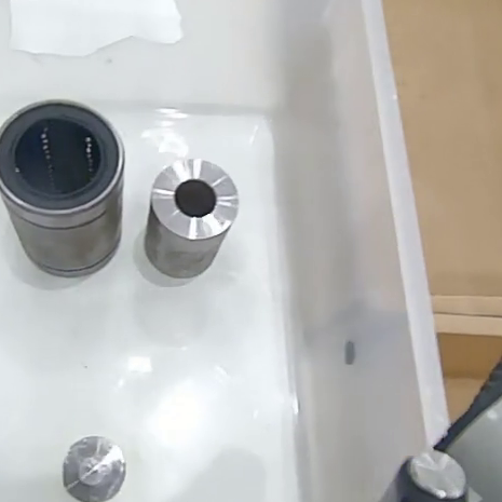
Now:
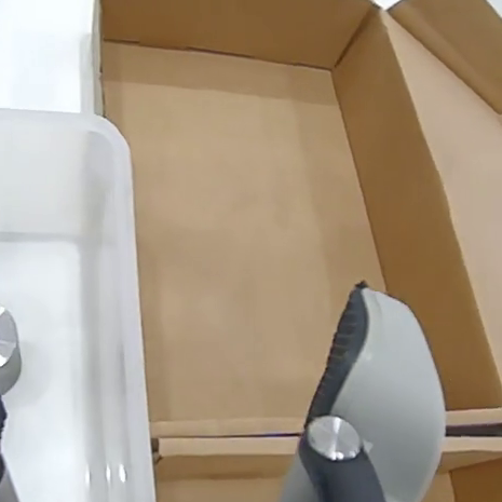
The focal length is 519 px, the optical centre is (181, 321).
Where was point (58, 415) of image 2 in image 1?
[256, 299]
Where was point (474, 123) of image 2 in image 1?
out of view
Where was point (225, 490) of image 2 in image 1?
hidden
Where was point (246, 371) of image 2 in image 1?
[454, 264]
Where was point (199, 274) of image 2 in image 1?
hidden
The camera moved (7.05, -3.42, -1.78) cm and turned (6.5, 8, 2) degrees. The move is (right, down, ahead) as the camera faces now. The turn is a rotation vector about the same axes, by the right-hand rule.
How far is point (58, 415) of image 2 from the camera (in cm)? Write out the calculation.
Same point in image 1: (256, 299)
Lens distortion: small
Without the rotation = (256, 299) rotated by (-6.5, -8, -2) degrees = (183, 357)
Parallax in x = 183 - 58 = 125 px
Pixels from centre = 183 - 181 = 2 px
Depth = (focal length · move right - pixels from centre · move ahead) / parallax = (519 · 7.05 - 2 · (-1.78)) / 125 = (3658.95 - (-3.56)) / 125 = 3662.51 / 125 = 29.3 cm
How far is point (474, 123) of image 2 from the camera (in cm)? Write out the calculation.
Same point in image 1: out of view, so can't triangulate
Depth by eye ≈ 42.5 cm
